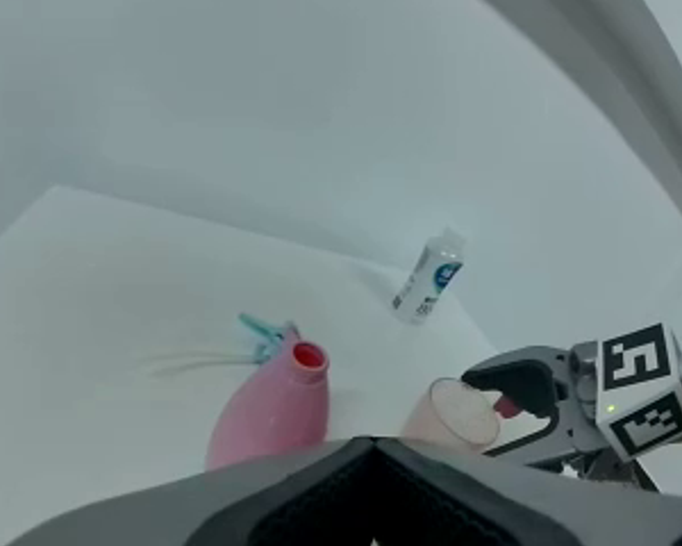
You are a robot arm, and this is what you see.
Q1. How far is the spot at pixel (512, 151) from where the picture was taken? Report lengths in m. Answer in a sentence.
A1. In this image, the depth of the spot at pixel (512, 151) is roughly 0.672 metres.

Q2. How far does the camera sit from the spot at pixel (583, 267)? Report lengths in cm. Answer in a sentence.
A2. Relative to the camera, the spot at pixel (583, 267) sits at a depth of 95.2 centimetres.

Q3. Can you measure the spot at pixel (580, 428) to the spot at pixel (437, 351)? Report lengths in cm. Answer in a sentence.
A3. Measured point to point, the spot at pixel (580, 428) and the spot at pixel (437, 351) are 31.6 centimetres apart.

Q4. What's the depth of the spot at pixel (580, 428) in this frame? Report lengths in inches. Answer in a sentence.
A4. From where the picture was taken, the spot at pixel (580, 428) is about 8.7 inches away.

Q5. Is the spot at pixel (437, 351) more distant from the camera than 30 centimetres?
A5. yes

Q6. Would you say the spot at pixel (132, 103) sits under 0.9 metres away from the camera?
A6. yes

